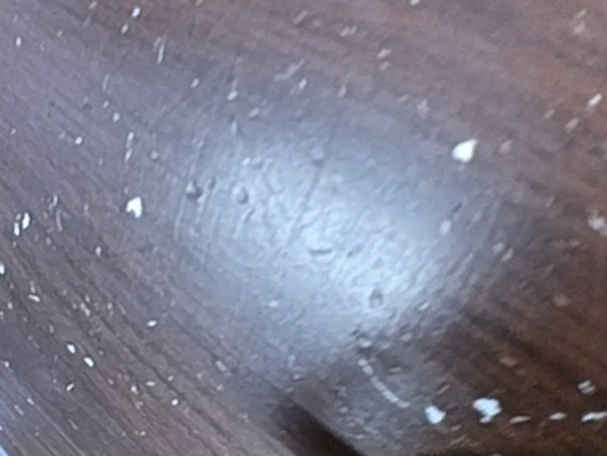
(1) What depth would a depth sensor at the camera report for the surface at x=386, y=121?
A. 8.3 centimeters
B. 4.0 centimeters
Solution: A
(2) Between the surface at x=247, y=380 and the surface at x=582, y=166, which is nearer the lens?
A. the surface at x=247, y=380
B. the surface at x=582, y=166
Solution: B
(3) Quick one: depth of the surface at x=284, y=51?
A. 12.8 centimeters
B. 8.9 centimeters
Solution: B
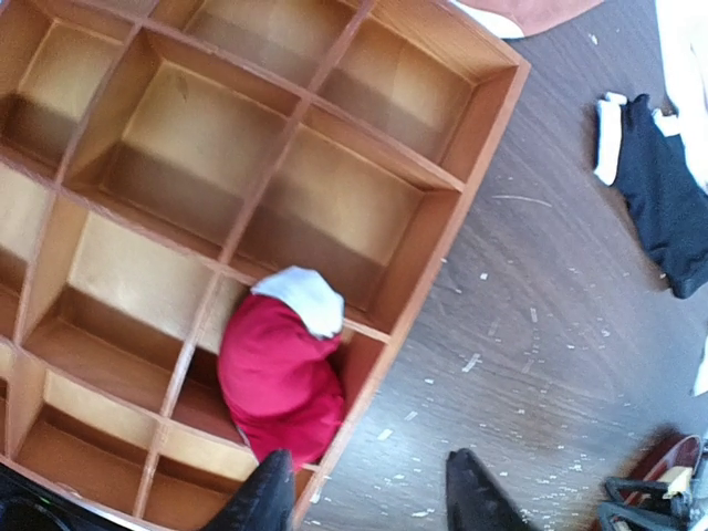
(4) What depth would a depth sensor at the camera report for the surface at x=413, y=397?
A. 15.2 centimeters
B. 5.7 centimeters
C. 9.3 centimeters
D. 24.8 centimeters
Solution: D
(5) Quick one: depth of the surface at x=492, y=290?
A. 49.6 centimeters
B. 24.9 centimeters
Solution: B
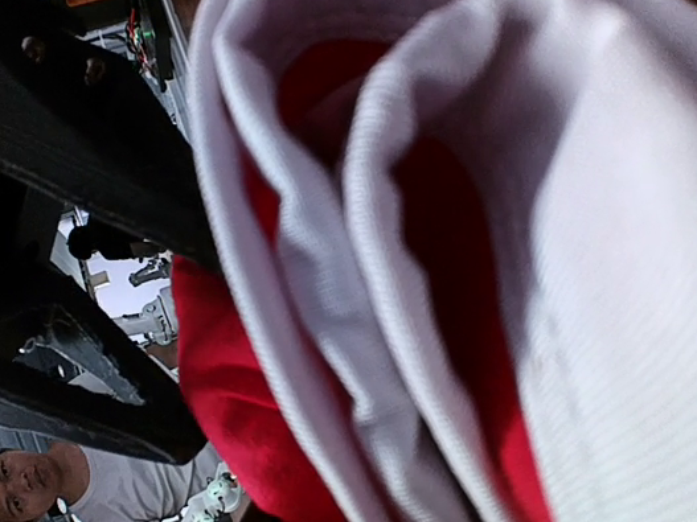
(6) What depth would a depth sensor at the camera report for the surface at x=57, y=333?
A. 11.0 centimeters
B. 7.3 centimeters
Solution: A
(7) Quick one: depth of the surface at x=27, y=235?
A. 19.5 centimeters
B. 35.1 centimeters
C. 10.8 centimeters
D. 6.0 centimeters
Solution: C
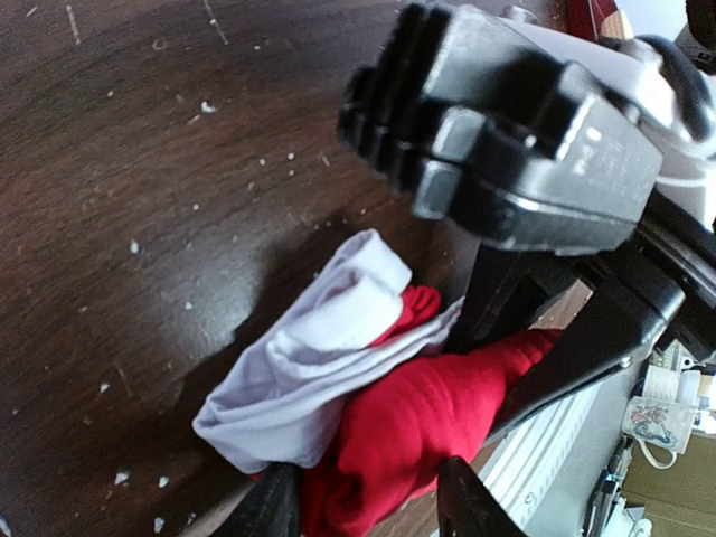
(8) What depth would a depth sensor at the camera report for the surface at x=662, y=384?
A. 58.3 centimeters
B. 112.0 centimeters
Solution: A
(9) Quick one: depth of the surface at x=345, y=376?
A. 9.3 centimeters
B. 2.2 centimeters
C. 4.5 centimeters
Solution: A
